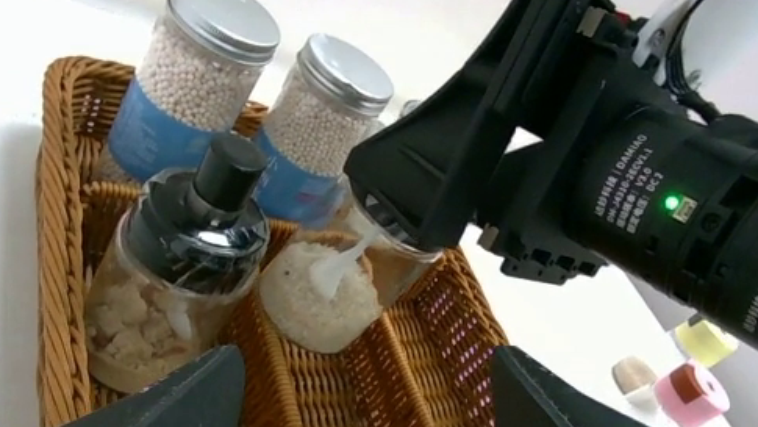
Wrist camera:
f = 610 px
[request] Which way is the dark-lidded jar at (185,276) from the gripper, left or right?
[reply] left
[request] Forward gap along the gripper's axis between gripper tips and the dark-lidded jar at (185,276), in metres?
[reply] 0.084
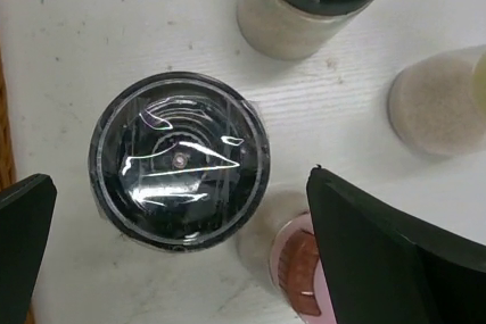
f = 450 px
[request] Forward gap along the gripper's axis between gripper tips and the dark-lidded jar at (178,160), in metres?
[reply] 0.010
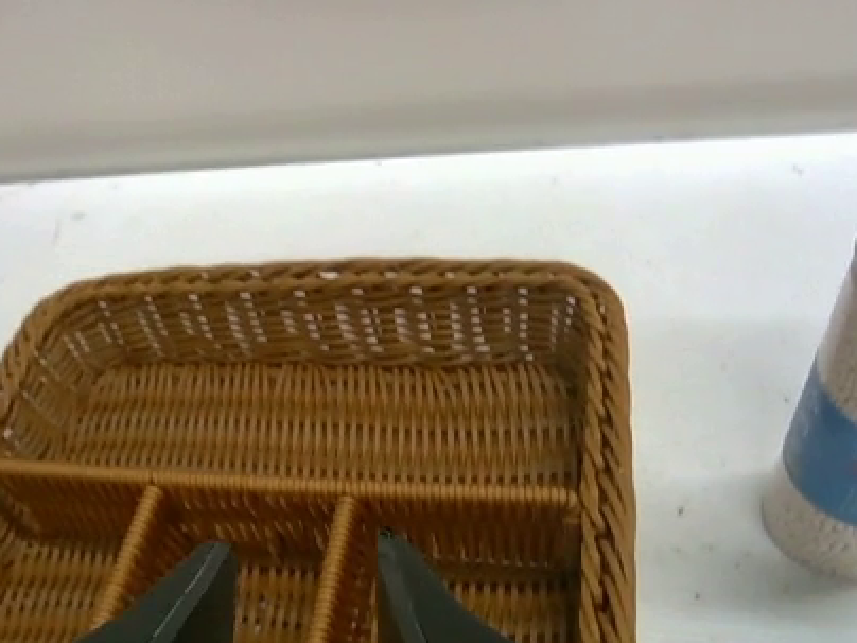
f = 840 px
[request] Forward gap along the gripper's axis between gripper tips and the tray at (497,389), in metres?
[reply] 0.197
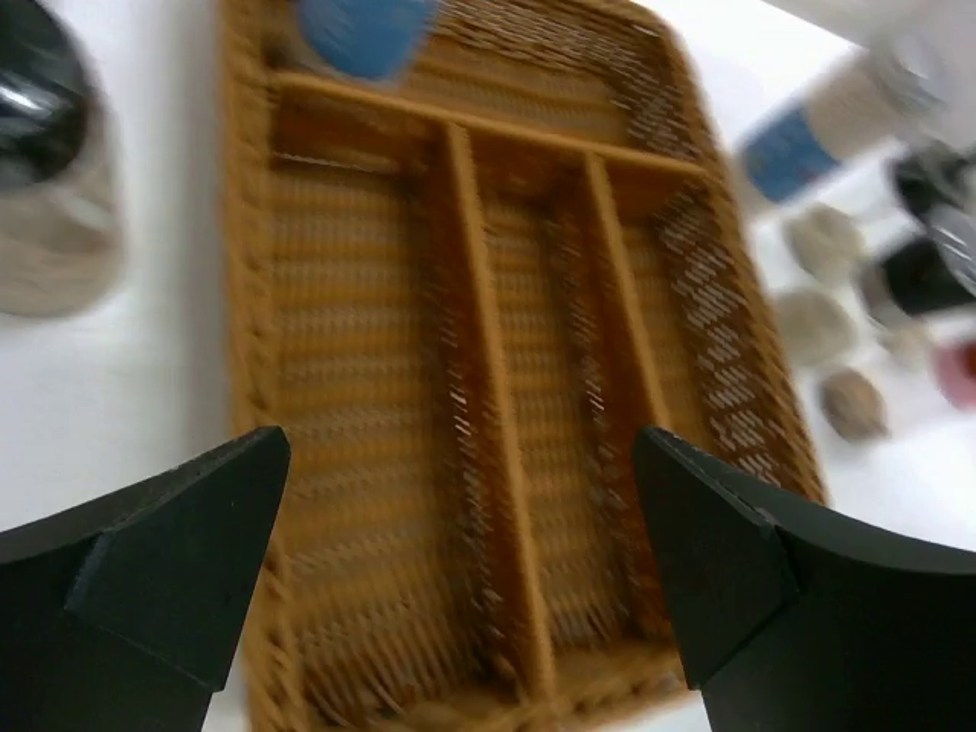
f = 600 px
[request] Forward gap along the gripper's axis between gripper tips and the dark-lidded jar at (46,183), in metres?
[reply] 0.067
